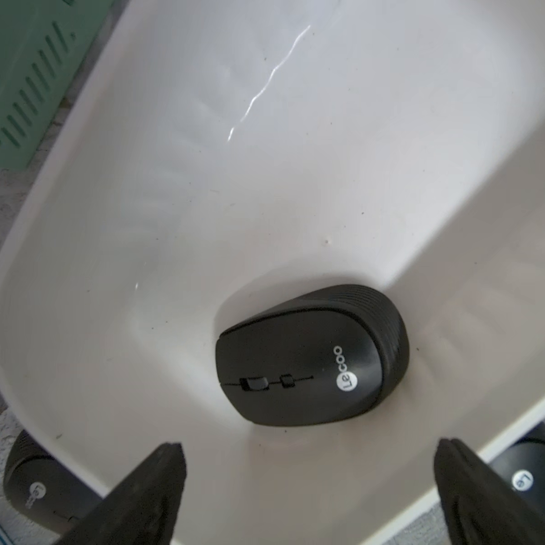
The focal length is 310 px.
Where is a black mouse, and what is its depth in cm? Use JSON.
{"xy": [313, 360], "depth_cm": 13.6}
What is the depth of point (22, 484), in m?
0.173
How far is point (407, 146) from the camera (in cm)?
14.2
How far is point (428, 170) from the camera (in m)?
0.143
